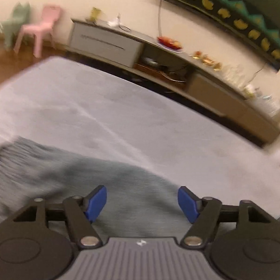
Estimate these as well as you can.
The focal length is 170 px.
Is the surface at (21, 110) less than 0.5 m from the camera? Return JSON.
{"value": true}
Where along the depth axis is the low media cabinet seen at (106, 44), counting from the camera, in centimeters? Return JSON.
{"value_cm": 124.8}
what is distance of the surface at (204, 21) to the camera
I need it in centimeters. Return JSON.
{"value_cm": 124.5}
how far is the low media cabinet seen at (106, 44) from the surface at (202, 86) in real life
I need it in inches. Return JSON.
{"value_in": 33.6}
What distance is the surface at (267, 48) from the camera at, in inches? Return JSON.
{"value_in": 45.0}
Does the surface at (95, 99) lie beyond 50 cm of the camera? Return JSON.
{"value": false}
